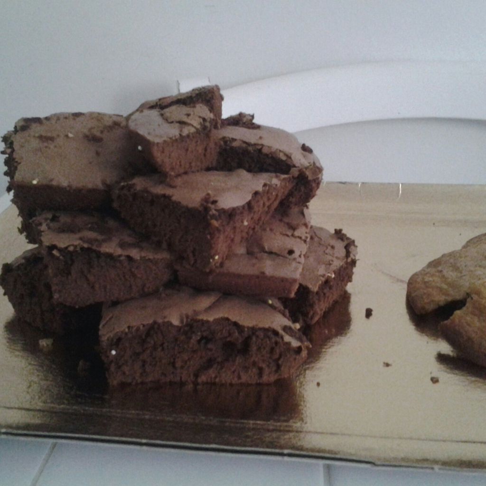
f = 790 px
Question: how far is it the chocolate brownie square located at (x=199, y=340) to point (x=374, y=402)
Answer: It comes to 5.3 cm.

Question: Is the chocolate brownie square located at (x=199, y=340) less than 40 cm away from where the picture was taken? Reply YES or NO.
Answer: YES

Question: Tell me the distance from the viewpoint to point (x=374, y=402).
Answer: About 22.3 cm.

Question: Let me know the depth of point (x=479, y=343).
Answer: Depth: 23.8 cm.

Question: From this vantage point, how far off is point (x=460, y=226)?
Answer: Close to 31.5 cm.

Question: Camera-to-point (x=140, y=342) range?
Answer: Depth: 22.7 cm.

